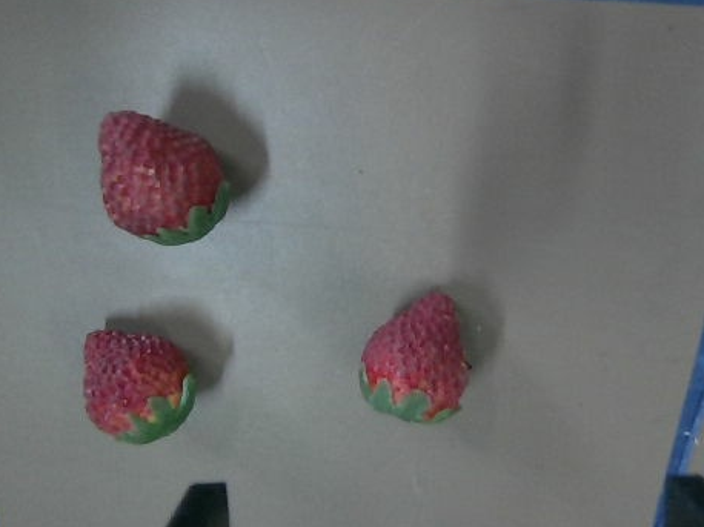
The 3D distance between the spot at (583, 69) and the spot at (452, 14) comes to 36 mm.
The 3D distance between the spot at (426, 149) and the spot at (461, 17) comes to 36 mm.
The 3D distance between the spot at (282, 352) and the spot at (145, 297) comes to 46 mm.
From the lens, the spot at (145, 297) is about 228 mm away.
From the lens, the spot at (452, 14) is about 179 mm away.
